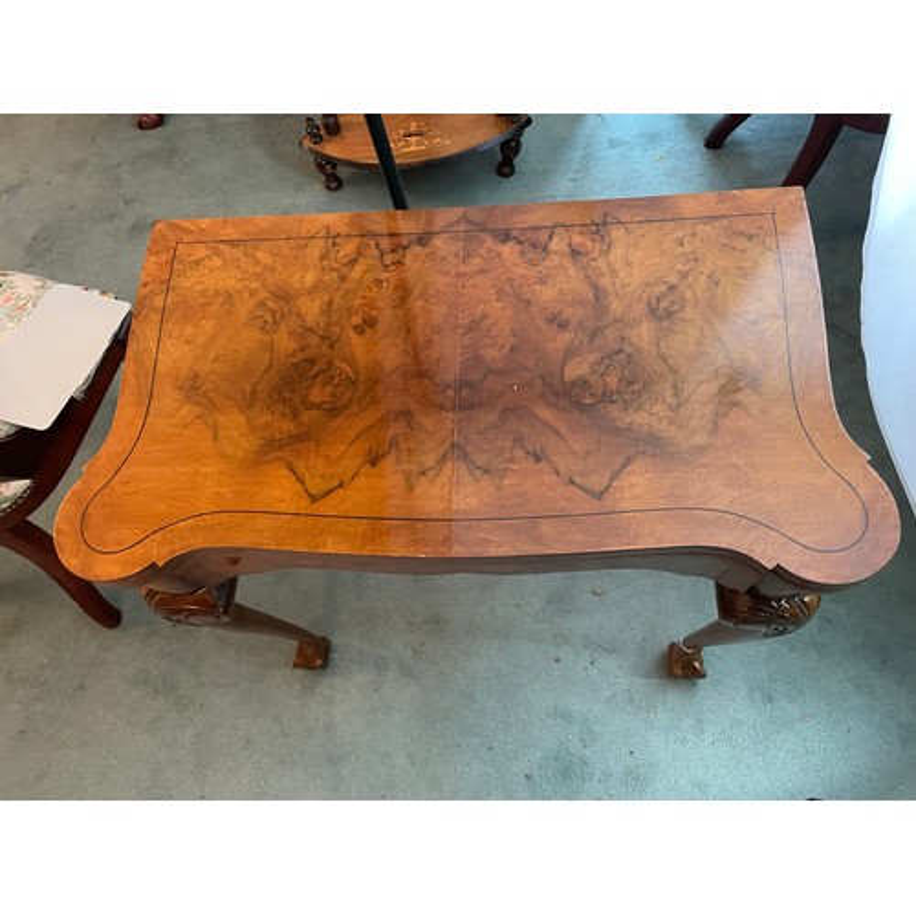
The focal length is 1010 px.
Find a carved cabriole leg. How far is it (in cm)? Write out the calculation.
Location: (235, 620)
Opposite edges: (141, 588), (328, 651)
Span in the image = sqrt((328 - 141)^2 + (651 - 588)^2) = 197 px
Actual span ≈ 24.0 cm
Distance from the camera = focal length * actual span / span in the image = 1010 * 24.0 / 197 = 123.0 cm
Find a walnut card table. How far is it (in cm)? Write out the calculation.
Location: (480, 409)
Opposite edges: (114, 424), (832, 402)
Span in the image = sqrt((832 - 114)^2 + (424 - 402)^2) = 718 px
Actual span ≈ 82.7 cm
Distance from the camera = focal length * actual span / span in the image = 1010 * 82.7 / 718 = 116.3 cm
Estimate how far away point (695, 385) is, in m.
1.151
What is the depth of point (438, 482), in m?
1.115
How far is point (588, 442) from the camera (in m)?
1.127
